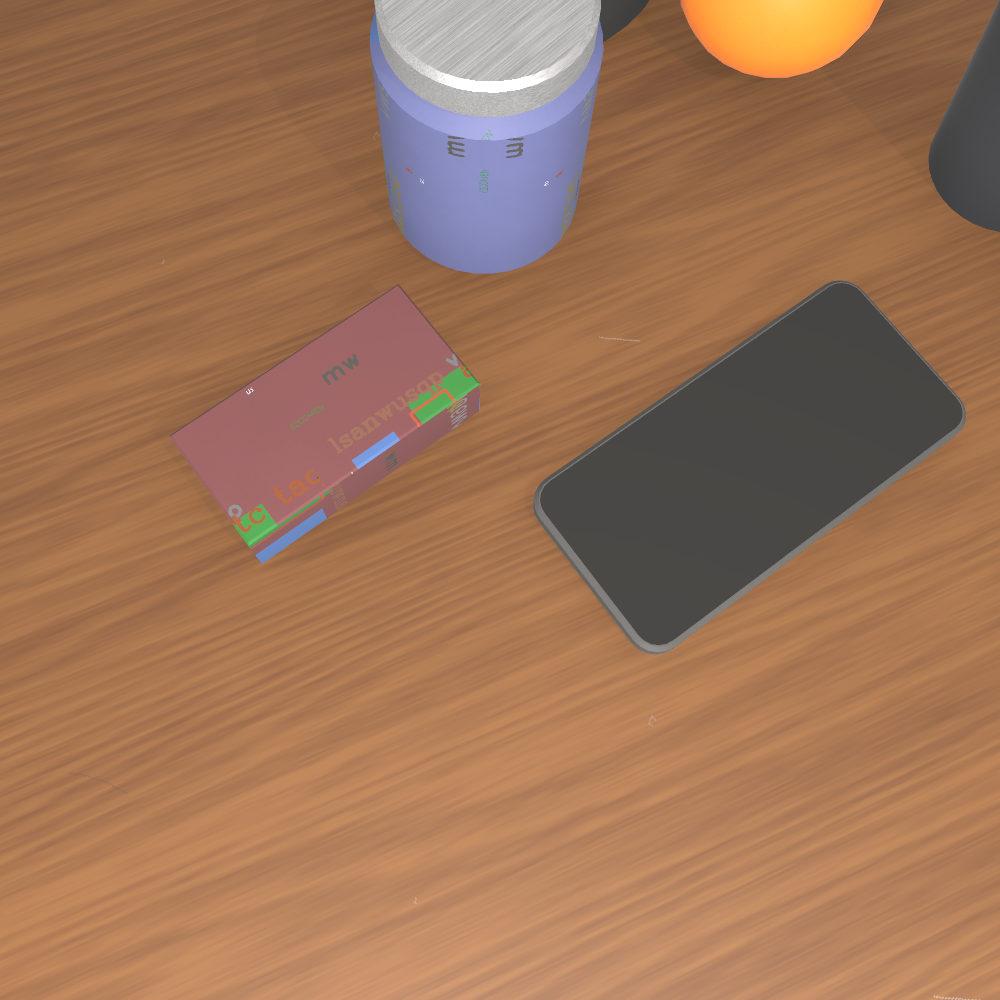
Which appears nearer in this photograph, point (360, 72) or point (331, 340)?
point (331, 340)

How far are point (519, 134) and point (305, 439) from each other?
0.383 feet

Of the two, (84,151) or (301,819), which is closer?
(301,819)

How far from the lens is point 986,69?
0.362 metres

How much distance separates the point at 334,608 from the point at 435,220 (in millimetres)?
135

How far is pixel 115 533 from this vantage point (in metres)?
0.371

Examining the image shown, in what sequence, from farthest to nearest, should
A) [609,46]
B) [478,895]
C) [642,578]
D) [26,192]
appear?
1. [609,46]
2. [26,192]
3. [642,578]
4. [478,895]

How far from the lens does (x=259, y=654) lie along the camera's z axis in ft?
1.182

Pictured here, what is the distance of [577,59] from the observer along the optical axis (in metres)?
0.309

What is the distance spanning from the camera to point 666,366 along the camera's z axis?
15.54 inches

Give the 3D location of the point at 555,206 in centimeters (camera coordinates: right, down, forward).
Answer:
(1.9, -10.0, 37.1)

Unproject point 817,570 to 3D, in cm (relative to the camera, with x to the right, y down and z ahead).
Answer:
(10.9, 2.4, 37.4)

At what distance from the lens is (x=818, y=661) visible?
365mm

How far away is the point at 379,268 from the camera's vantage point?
403mm

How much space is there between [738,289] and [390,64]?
156 millimetres

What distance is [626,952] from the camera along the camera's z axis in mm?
337

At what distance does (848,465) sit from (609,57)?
189mm
